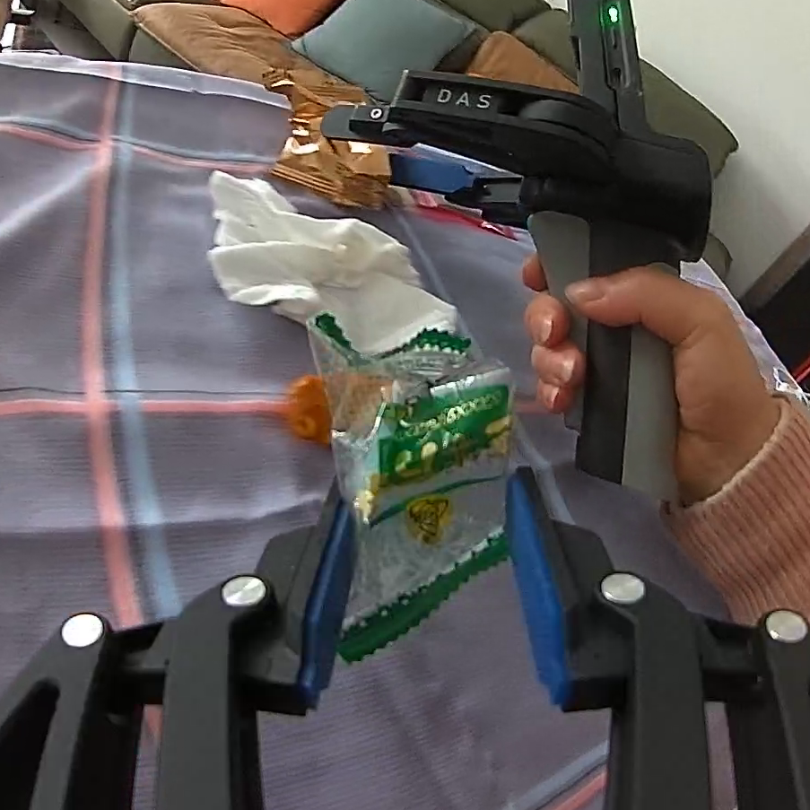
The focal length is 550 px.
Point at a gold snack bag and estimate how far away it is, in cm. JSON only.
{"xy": [333, 159], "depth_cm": 25.8}
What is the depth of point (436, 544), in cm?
10.9
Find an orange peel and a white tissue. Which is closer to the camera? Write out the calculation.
Orange peel: at (310, 419), depth: about 16.8 cm
White tissue: at (310, 271), depth: about 21.8 cm
Comparison: 16.8 < 21.8
Closer to the camera: orange peel
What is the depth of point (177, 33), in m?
1.113
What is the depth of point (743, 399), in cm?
18.3
